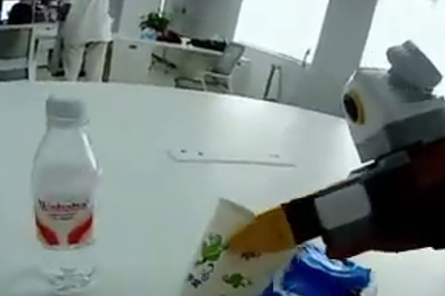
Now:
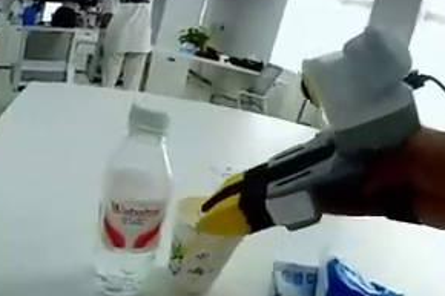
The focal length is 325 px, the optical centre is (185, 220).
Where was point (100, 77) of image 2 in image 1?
[62, 70]
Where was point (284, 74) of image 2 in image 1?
[247, 51]
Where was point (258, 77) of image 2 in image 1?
[221, 57]
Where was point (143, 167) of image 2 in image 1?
[67, 161]
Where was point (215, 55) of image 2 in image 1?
[177, 39]
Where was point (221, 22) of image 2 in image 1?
[182, 5]
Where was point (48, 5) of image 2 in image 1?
[4, 3]
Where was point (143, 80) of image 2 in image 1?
[106, 70]
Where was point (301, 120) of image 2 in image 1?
[268, 96]
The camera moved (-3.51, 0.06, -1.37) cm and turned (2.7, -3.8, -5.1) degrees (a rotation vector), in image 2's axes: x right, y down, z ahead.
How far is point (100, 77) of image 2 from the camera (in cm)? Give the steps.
In image 1: (62, 70)
Lens distortion: too large to triangulate
Depth by eye ≈ 264.4 cm
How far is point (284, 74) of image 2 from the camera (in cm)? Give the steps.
In image 1: (247, 51)
Lens distortion: too large to triangulate
Depth by eye ≈ 371.9 cm
